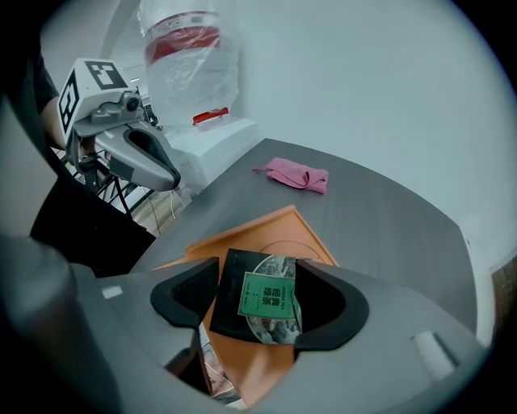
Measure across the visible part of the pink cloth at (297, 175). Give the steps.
Physical size ≈ 15.7 cm
Opposite edges: (264, 166), (327, 183)
Apparent size = √((327 - 264)² + (183 - 166)²) = 65 px
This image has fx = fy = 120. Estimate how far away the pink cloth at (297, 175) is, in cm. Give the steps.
Depth = focal length · physical size / apparent size = 120 · 15.7 / 65 = 29.0 cm
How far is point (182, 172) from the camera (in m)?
0.310
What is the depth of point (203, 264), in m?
0.076
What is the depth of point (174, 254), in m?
0.177
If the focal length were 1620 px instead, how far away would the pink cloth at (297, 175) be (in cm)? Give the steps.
Depth = focal length · physical size / apparent size = 1620 · 15.7 / 65 = 391.3 cm
